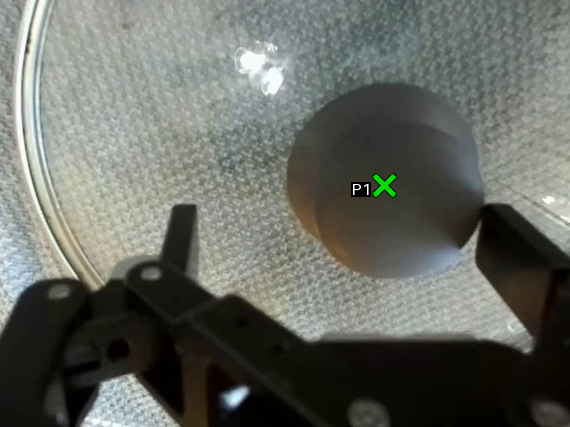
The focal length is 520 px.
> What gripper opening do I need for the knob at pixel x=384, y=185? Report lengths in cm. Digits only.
6.0
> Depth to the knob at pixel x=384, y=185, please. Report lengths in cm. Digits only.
14.9
